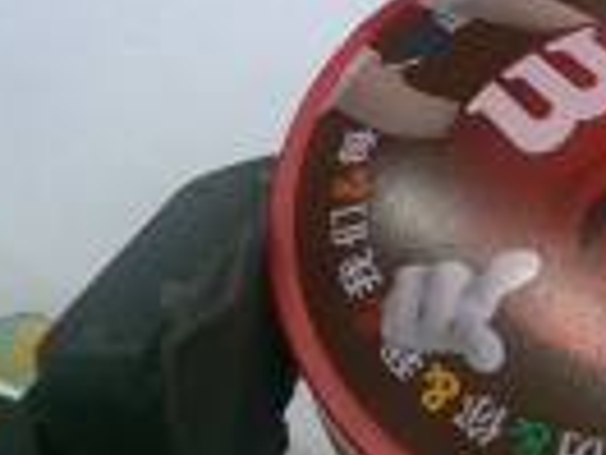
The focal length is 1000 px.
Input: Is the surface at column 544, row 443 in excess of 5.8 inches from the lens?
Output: No.
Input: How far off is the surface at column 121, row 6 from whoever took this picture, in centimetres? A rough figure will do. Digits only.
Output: 33
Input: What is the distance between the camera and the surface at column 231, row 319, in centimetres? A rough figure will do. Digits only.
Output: 8
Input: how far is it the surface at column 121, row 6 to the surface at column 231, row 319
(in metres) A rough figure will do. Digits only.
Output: 0.27
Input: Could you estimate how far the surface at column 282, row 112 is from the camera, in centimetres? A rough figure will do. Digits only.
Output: 30
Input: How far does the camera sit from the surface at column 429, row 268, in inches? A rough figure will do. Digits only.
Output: 3
